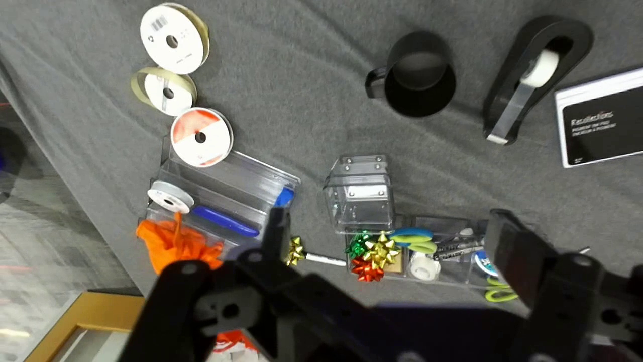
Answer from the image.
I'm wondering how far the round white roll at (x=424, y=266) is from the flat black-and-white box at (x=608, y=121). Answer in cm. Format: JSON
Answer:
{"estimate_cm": 37}
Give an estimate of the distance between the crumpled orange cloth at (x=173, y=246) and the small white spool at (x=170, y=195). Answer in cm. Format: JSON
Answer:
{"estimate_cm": 10}
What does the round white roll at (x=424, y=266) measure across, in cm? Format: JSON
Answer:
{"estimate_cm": 6}
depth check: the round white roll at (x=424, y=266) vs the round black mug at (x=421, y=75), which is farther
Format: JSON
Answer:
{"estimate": "round white roll"}
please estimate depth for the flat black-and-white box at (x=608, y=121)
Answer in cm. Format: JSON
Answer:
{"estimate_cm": 50}
